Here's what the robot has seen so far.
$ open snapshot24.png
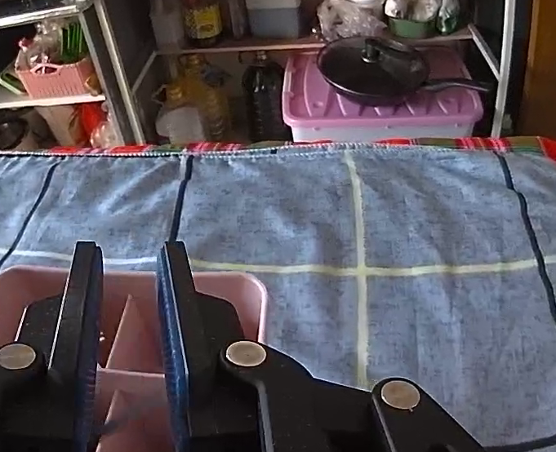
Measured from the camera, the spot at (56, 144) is 1.59 m away.
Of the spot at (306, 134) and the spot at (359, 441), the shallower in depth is the spot at (359, 441).
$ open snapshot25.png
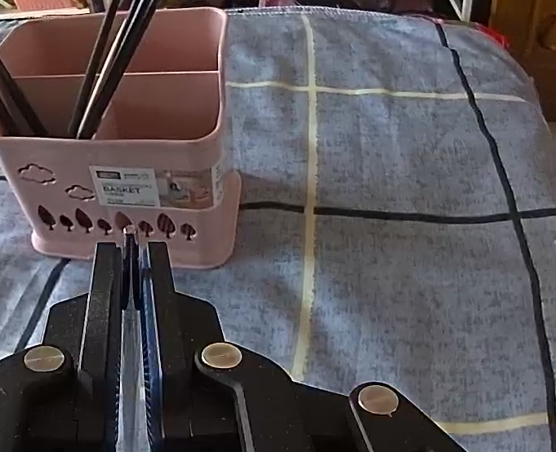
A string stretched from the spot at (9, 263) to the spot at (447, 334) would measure 0.30 m.
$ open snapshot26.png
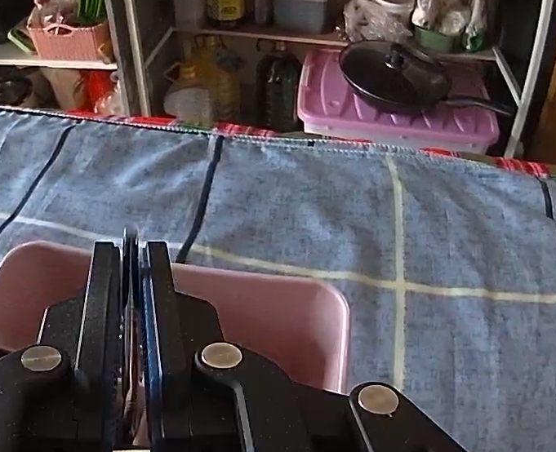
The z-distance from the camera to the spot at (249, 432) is 0.07 m.
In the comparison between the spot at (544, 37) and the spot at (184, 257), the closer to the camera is the spot at (184, 257).
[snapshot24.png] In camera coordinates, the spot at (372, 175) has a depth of 0.48 m.
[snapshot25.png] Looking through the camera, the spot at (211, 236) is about 0.32 m away.
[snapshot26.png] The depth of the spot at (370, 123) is 1.18 m.
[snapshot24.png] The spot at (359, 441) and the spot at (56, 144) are 1.72 m apart.
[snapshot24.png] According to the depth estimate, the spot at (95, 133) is 1.45 m from the camera.
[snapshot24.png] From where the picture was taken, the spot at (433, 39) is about 1.35 m away.
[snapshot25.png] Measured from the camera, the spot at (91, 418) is 0.07 m away.
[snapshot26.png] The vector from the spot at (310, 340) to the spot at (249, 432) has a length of 0.14 m.
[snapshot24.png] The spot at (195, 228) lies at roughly 0.45 m from the camera.
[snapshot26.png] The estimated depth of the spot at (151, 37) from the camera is 1.22 m.
